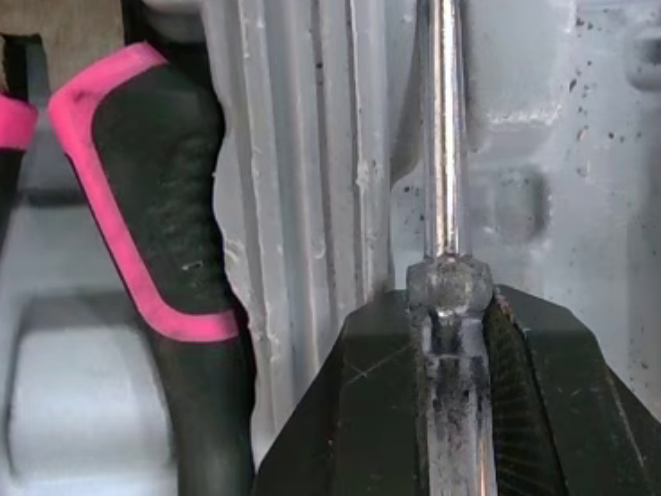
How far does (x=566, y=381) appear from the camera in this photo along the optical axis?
70mm

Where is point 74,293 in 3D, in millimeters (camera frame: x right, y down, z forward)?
(-39, 7, 111)

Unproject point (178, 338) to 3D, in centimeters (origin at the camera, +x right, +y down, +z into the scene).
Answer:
(-2.1, 1.3, 10.2)

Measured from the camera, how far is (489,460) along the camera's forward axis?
96 mm

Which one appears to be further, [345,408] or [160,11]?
[160,11]

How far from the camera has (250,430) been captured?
10.8 cm

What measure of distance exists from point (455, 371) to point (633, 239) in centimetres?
4.2

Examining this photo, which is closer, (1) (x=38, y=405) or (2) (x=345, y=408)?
(2) (x=345, y=408)

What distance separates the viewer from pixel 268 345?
0.104 m

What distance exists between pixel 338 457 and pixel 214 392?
0.146 feet

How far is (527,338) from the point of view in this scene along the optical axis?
7.8 centimetres

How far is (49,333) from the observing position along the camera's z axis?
0.112m

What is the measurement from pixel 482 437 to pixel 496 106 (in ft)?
0.154

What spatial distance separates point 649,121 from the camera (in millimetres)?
110

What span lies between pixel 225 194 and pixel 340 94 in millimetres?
21

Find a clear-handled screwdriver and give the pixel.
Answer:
(437, 96)

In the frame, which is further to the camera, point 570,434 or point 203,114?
point 203,114

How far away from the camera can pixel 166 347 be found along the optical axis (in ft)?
0.338
